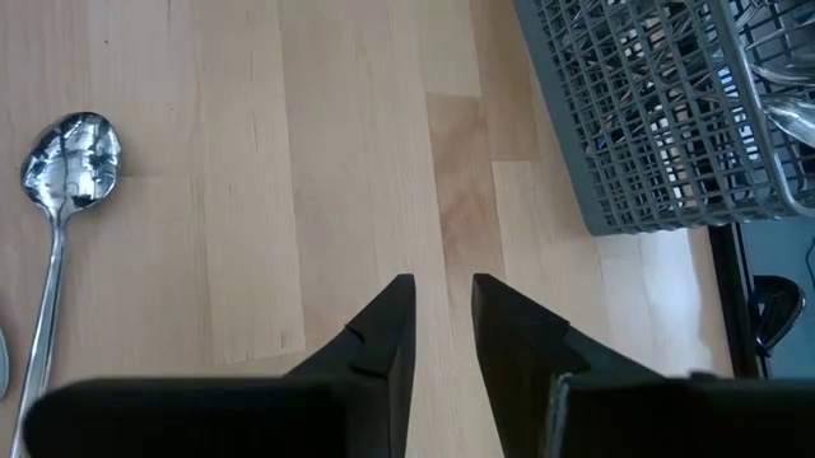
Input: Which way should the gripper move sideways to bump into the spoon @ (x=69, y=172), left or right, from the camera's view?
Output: Left
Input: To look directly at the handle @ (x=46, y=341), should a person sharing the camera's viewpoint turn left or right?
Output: Left
